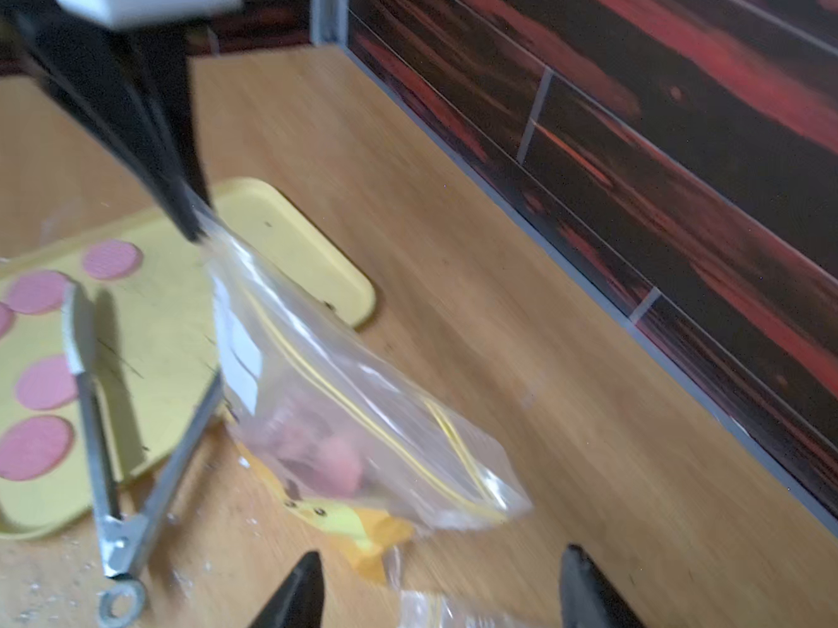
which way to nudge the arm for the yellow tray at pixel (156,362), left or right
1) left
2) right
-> 1
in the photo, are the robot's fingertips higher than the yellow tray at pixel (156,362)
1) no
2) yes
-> 1
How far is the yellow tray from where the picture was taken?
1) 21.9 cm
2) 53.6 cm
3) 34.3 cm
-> 3
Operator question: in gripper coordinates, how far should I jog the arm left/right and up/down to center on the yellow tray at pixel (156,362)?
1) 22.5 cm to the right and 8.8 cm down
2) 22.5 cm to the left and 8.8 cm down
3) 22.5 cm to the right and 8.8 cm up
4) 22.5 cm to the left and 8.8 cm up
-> 2
